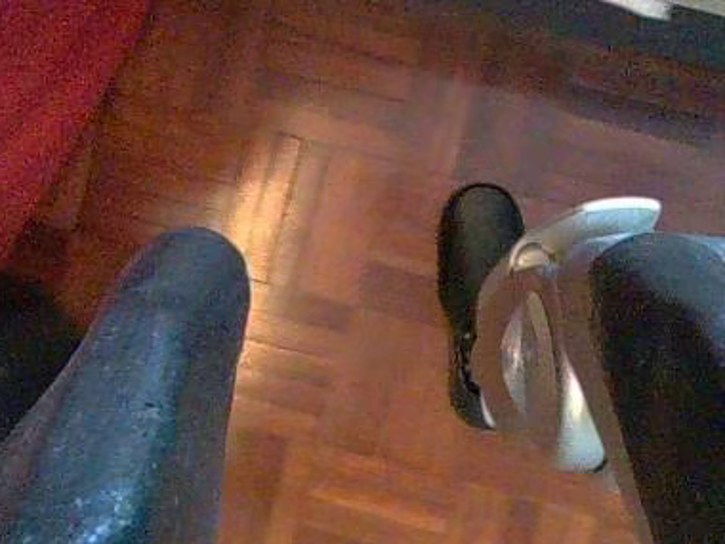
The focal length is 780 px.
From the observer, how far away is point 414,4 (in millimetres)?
625

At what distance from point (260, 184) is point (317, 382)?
179 millimetres

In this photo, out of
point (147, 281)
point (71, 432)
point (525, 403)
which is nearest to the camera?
point (71, 432)

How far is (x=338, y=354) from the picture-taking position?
2.194ft

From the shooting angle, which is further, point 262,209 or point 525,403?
point 262,209

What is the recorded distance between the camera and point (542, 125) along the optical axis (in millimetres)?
629

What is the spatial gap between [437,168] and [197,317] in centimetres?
57.8

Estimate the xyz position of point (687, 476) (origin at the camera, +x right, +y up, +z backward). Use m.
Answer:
(0.032, -0.020, -0.077)

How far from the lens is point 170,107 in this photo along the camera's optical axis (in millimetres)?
654

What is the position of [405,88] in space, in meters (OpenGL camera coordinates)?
(0.034, 0.154, -0.635)

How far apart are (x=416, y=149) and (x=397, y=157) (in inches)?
0.68

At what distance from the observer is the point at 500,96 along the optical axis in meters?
0.629

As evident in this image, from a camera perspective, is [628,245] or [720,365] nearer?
[720,365]

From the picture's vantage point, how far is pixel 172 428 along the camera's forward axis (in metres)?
0.064

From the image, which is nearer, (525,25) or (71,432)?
(71,432)

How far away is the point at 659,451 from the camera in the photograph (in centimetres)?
8.4

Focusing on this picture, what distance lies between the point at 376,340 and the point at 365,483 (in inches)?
5.01

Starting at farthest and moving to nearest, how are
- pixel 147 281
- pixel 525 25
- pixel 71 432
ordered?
pixel 525 25 > pixel 147 281 > pixel 71 432

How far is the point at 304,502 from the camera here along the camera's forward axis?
0.688 m

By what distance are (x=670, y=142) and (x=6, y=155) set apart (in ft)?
1.683

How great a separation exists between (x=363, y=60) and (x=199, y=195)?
7.18 inches

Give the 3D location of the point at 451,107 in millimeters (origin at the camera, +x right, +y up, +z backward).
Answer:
(73, 137, -634)

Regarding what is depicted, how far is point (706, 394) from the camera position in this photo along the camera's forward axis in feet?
0.237
